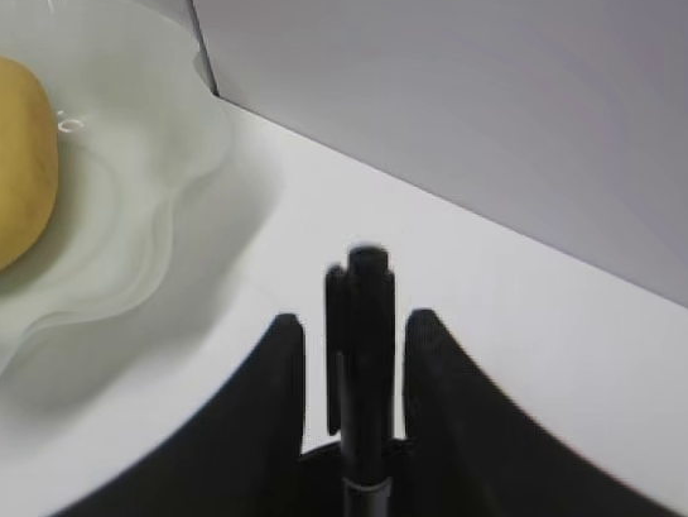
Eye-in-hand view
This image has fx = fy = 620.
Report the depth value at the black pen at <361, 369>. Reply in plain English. The distance from the camera to the black pen at <361, 369> is 11.6 centimetres.
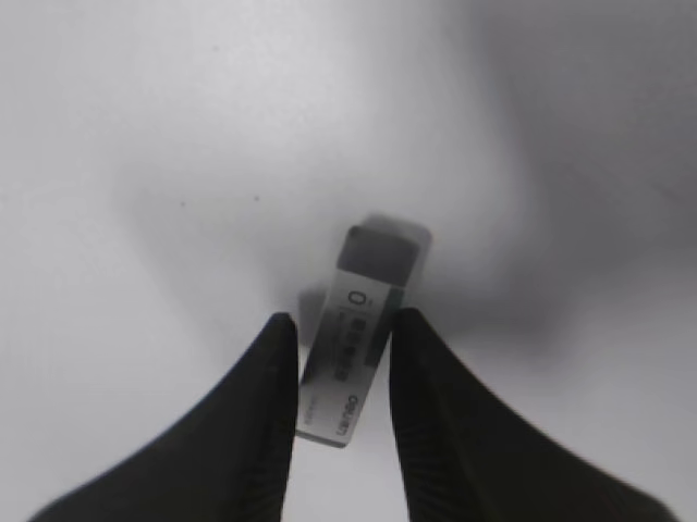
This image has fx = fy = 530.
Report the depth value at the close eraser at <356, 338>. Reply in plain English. The distance from the camera to the close eraser at <356, 338> is 11.5 centimetres.
